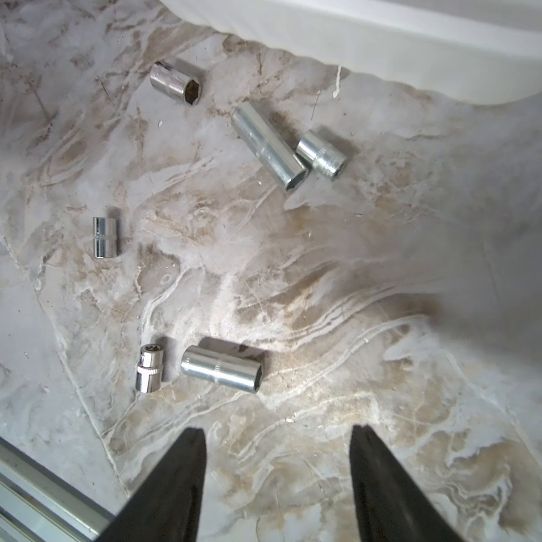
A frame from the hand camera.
jaw tip to the short socket @ <148, 379> distance (m) = 0.130
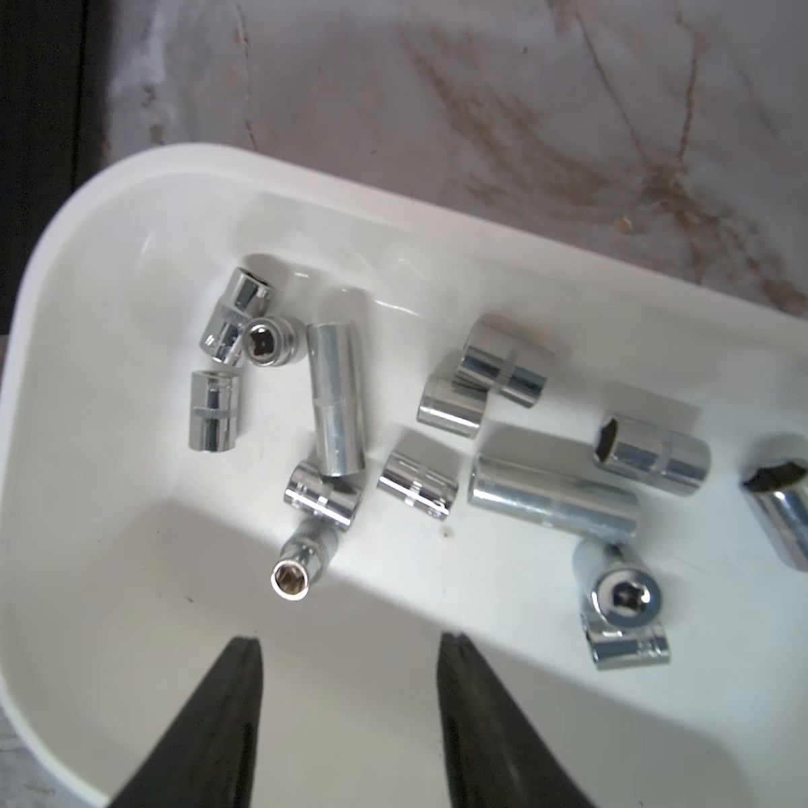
jaw tip to the small chrome socket @ <664, 458> distance (m) = 0.103
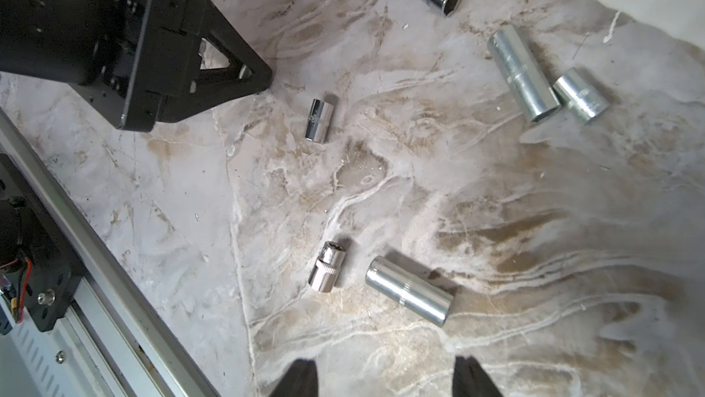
jaw tip to the short socket @ <330, 257> distance (m) = 0.115
